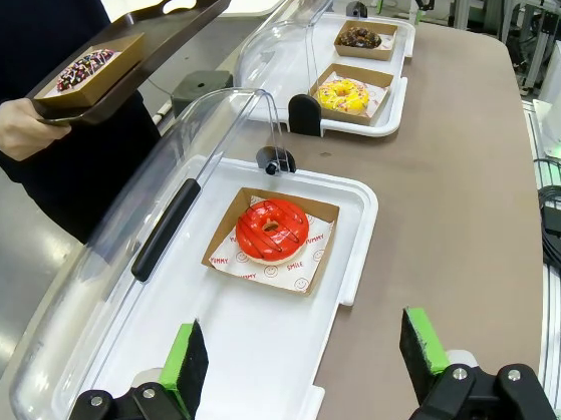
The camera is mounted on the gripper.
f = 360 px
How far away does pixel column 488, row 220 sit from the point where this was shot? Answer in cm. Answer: I'd estimate 46.4 centimetres.
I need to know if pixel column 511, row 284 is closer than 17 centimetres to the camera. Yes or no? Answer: no
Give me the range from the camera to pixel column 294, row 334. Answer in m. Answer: Roughly 0.398 metres from the viewpoint.
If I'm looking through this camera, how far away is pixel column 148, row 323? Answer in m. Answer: Pixel column 148, row 323 sits about 0.427 metres away.
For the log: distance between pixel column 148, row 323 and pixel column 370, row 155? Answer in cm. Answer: Close to 41.2 centimetres.
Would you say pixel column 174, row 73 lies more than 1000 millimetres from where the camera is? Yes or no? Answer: yes
